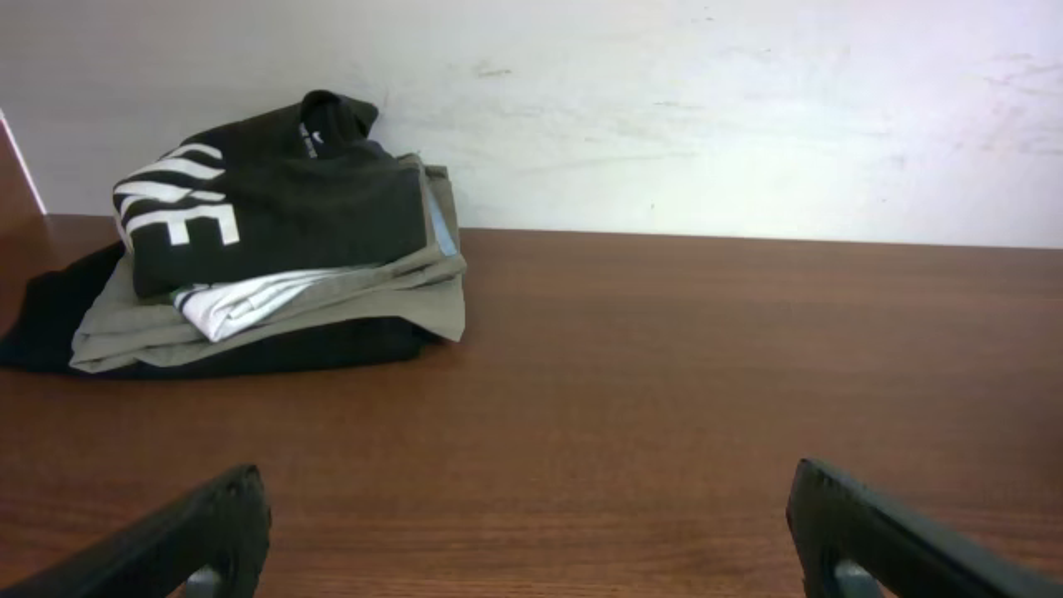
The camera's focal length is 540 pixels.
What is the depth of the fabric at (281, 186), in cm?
41.0
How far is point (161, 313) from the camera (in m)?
0.37
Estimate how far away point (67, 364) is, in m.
0.37
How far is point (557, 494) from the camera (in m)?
0.31
